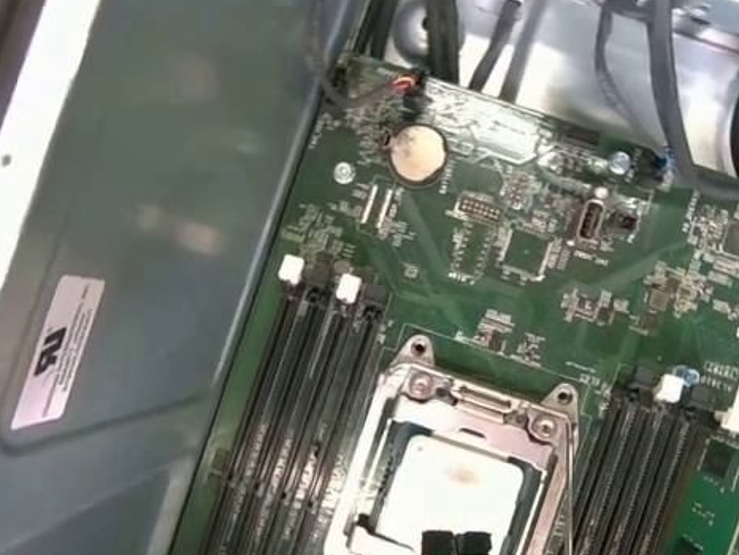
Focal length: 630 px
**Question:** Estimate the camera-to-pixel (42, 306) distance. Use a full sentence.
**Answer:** The camera is separated from pixel (42, 306) by 11.6 centimeters.

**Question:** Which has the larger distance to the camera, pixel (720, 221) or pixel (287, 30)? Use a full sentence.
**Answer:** Comparing how far pixel (720, 221) and pixel (287, 30) are from the camera, the farther is pixel (720, 221).

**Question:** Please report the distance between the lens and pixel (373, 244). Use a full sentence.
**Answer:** Relative to the camera, pixel (373, 244) sits at a depth of 23.2 centimeters.

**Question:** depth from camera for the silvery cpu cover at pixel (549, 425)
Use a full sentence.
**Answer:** Looking through the camera, the silvery cpu cover at pixel (549, 425) is about 21.5 centimeters away.

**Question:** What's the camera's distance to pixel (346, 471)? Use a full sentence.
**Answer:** Pixel (346, 471) sits 22.5 centimeters from the camera.

